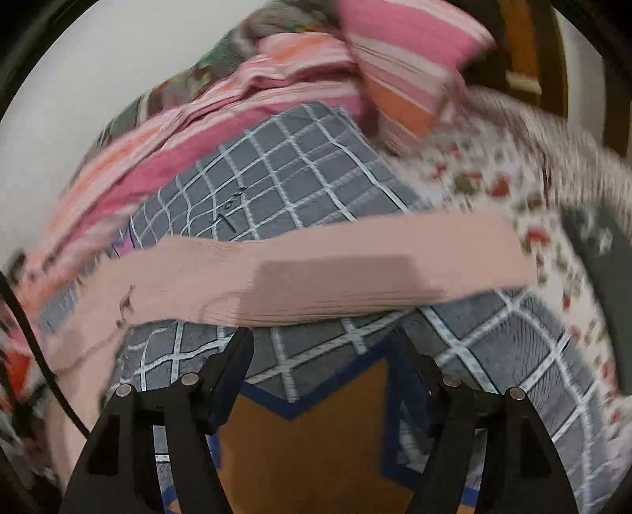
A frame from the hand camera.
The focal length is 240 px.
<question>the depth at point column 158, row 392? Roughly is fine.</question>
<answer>I'd say 6 cm.</answer>
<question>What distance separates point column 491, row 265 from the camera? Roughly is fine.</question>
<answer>Around 12 cm.</answer>
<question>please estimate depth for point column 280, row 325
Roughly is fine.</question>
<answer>I'd say 15 cm.</answer>
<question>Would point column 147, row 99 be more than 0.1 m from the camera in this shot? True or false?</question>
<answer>True.</answer>
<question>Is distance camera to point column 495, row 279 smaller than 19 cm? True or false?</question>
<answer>True.</answer>
